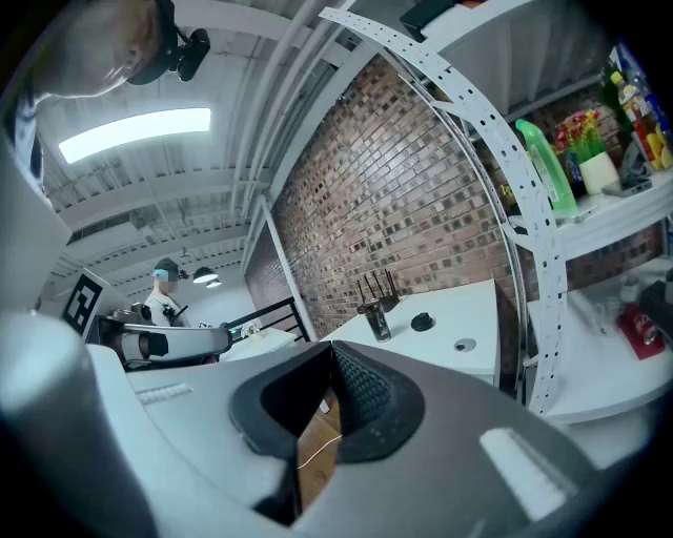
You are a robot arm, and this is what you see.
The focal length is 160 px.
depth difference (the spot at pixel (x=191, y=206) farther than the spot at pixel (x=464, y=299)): 1.357 m.
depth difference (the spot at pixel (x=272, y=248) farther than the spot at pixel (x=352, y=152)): 1.585 m.
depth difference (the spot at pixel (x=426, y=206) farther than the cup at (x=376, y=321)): 0.193 m.
